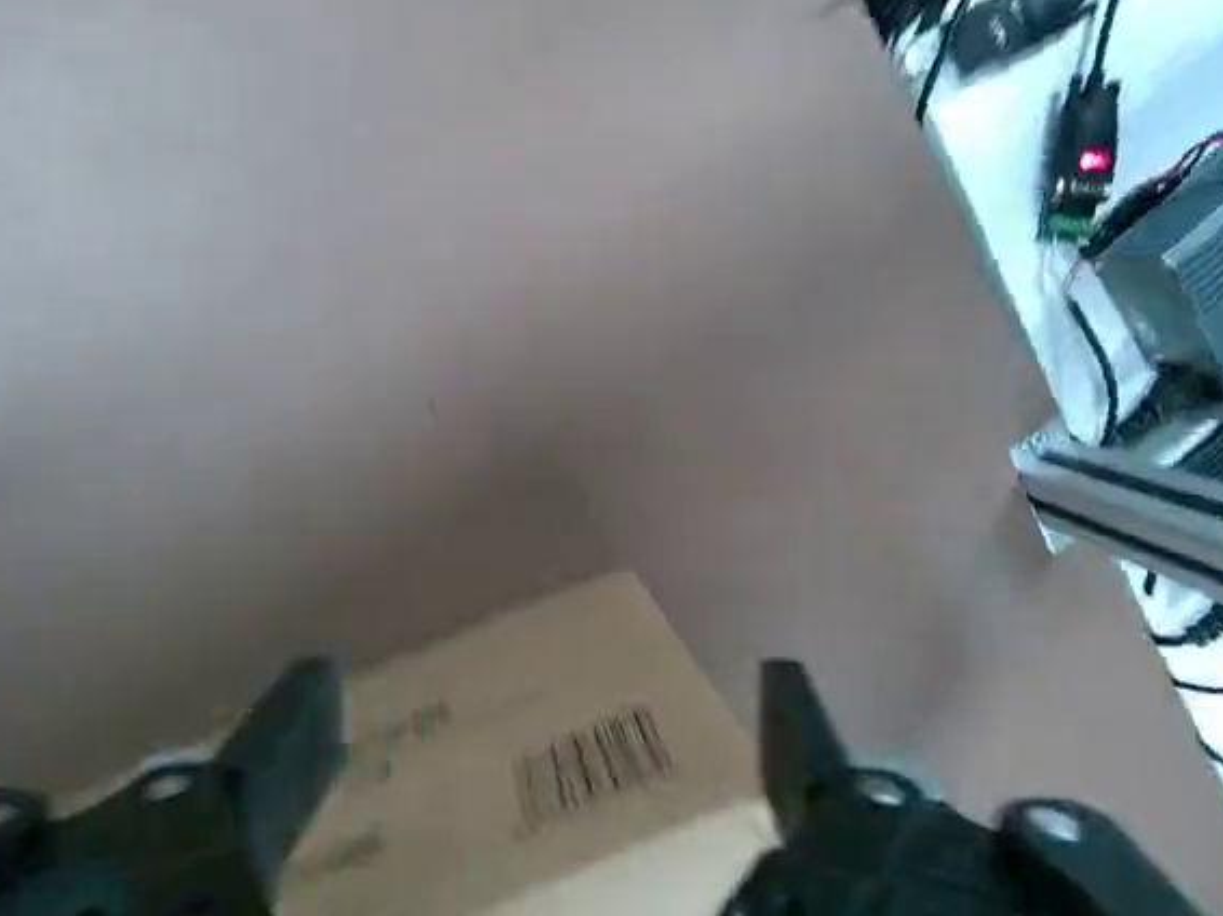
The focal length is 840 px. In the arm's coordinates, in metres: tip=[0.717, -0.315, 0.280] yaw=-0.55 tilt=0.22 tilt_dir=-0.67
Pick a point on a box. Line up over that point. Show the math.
Box: at (571, 765)
Where the gripper would land: (471, 427)
Error right in the picture ~ 0.025 m
Error up in the picture ~ -0.100 m
Picture right, in the arm's axes = (cos(yaw), sin(yaw)) = (cos(-0.55), sin(-0.55)) = (0.853, -0.523)
Picture up, in the arm's axes = (-sin(yaw), cos(yaw)) = (0.523, 0.853)
Move = error right * picture right + error up * picture up = 0.025 * (0.853, -0.523) + (-0.100) * (0.523, 0.853) = (-0.031, -0.098) m
New position = tip + move = (0.717, -0.315) + (-0.031, -0.098) = (0.686, -0.413) m
Distance to move = sqrt((-0.031)**2 + (-0.098)**2) = 0.103 m
Lined up already (within 0.02 m)? 0.103 >= 0.02, so no
